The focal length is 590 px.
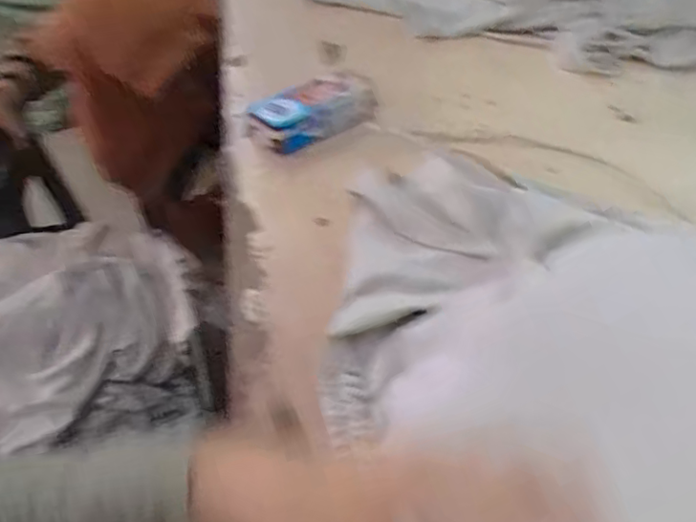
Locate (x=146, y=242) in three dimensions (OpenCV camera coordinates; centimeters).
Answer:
(-35.0, -3.3, 105.6)

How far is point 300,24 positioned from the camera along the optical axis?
0.820 metres

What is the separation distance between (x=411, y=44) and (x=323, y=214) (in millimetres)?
352

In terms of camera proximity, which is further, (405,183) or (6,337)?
(6,337)

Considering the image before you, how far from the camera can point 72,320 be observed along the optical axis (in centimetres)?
95.2

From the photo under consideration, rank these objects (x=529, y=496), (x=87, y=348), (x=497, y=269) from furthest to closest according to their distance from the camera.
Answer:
(x=87, y=348), (x=497, y=269), (x=529, y=496)

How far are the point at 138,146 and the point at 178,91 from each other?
28.0 cm

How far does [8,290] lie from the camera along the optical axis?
980 millimetres

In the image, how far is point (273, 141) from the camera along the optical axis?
0.622 m

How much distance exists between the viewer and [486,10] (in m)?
0.805

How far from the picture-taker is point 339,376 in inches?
17.34

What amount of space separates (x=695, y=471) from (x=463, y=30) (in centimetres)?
65.2

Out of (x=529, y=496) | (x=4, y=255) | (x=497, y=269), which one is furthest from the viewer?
(x=4, y=255)

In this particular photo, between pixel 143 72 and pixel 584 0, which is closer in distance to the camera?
pixel 584 0

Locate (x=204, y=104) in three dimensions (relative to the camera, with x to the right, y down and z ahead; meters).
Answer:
(-0.273, -0.299, 1.148)

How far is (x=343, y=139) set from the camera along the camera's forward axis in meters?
0.640

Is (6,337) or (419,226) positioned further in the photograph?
(6,337)

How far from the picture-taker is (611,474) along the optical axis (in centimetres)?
31.9

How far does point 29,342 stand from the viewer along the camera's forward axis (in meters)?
0.951

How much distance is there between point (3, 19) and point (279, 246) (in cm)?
170.8

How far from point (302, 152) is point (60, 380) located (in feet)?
1.892

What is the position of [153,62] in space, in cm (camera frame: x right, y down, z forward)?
(-34.9, -35.8, 108.8)

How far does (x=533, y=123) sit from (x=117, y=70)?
32.47 inches
